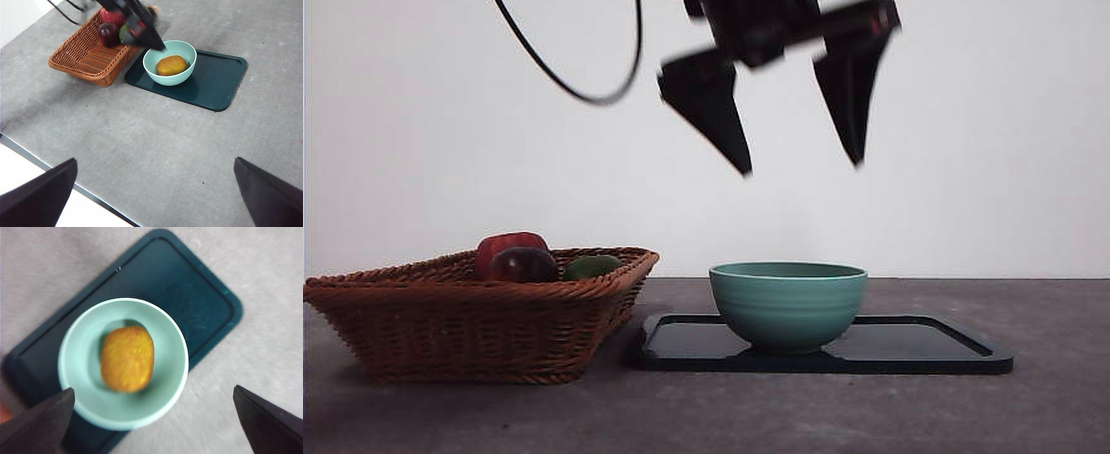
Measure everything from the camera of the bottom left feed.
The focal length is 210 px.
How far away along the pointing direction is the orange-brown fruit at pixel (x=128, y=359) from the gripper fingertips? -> 9.0 cm
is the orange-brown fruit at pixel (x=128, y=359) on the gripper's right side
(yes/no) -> no
